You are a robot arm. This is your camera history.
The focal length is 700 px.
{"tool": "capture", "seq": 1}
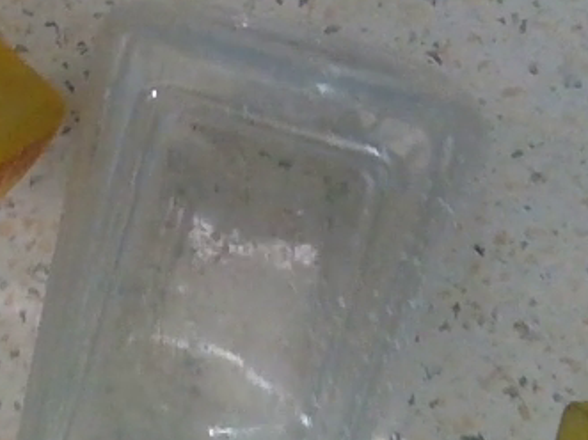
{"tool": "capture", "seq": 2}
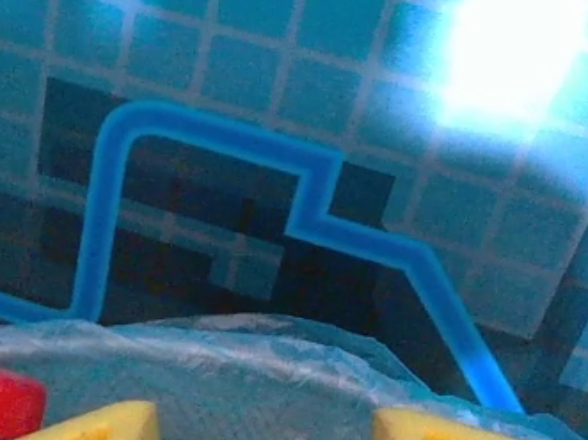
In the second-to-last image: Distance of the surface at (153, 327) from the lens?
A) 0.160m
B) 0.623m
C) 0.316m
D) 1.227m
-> A
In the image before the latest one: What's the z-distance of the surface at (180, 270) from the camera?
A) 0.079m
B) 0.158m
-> B
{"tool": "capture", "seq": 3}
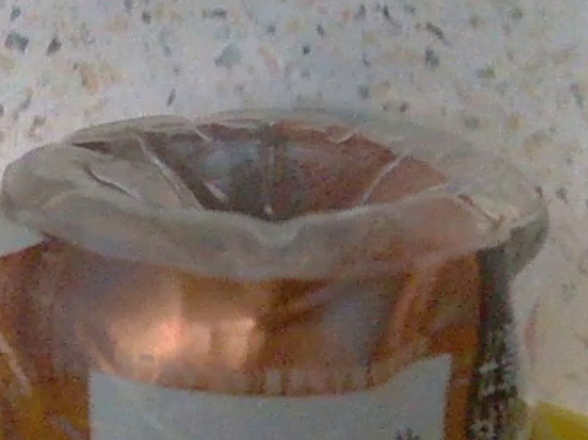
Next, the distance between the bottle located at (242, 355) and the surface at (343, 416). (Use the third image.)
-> 0.009m
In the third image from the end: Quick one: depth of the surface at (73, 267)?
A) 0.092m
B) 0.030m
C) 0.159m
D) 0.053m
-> C
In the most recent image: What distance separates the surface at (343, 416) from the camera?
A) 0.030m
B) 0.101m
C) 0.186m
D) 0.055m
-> D
